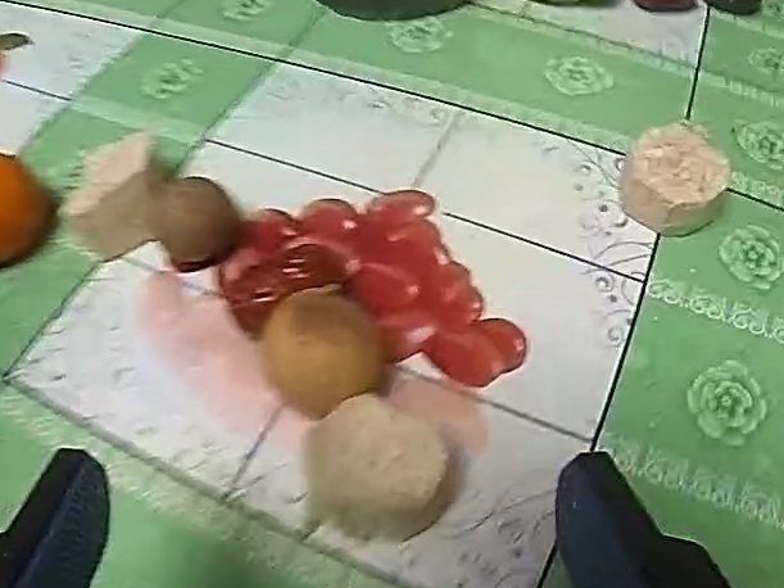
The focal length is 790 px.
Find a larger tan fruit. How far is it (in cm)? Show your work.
Pixel: (323, 351)
Opposite edges: (263, 373), (378, 328)
Size in the image = √((378 − 263)² + (373 − 328)²) = 123 px
Real size ≈ 2.6 cm
Distance from the camera = focal length × real size ÷ size in the image = 790 × 2.6 ÷ 123 = 16.7 cm
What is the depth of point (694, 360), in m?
0.179
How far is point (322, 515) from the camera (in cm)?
16.1
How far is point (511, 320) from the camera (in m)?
0.191
